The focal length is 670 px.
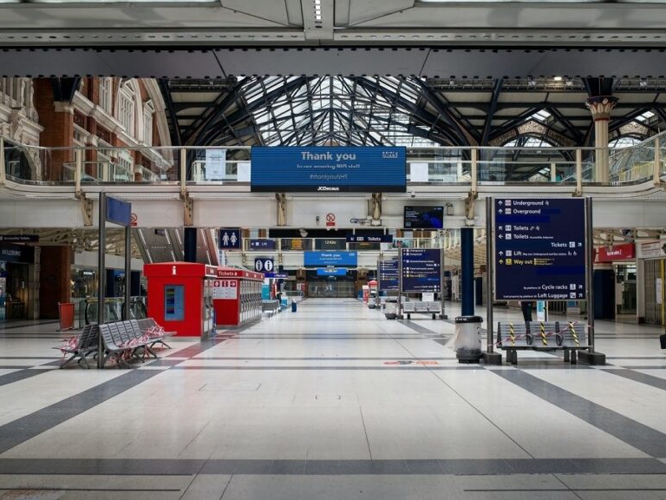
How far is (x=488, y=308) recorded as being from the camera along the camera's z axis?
43.0 feet

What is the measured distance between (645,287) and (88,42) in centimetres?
2706

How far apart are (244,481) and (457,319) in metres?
9.20

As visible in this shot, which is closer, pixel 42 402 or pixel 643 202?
pixel 42 402

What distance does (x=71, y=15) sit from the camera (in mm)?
4456

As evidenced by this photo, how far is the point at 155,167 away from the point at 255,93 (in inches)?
1091

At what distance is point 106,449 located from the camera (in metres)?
6.33

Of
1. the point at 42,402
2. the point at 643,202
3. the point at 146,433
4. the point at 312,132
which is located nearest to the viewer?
the point at 146,433

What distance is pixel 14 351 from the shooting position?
15683 mm

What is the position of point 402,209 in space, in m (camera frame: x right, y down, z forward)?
(2.16, -1.25, 20.62)

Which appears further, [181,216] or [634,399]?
[181,216]

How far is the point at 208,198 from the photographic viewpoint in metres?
20.2

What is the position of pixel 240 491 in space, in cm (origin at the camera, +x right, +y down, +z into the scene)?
(-70, 183, 505)

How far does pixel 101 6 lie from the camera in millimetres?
4328

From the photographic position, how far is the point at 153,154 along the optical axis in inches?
817

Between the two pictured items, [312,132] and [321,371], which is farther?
[312,132]

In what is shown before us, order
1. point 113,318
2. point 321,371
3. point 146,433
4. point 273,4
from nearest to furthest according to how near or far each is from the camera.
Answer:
point 273,4 → point 146,433 → point 321,371 → point 113,318

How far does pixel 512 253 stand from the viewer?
13103 mm

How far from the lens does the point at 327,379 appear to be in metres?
11.0

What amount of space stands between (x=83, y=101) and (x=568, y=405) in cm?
2790

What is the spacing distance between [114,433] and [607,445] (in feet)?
16.4

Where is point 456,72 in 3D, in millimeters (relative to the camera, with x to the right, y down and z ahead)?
(1071, -1537, 5772)

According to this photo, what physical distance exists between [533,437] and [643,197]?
48.2 feet
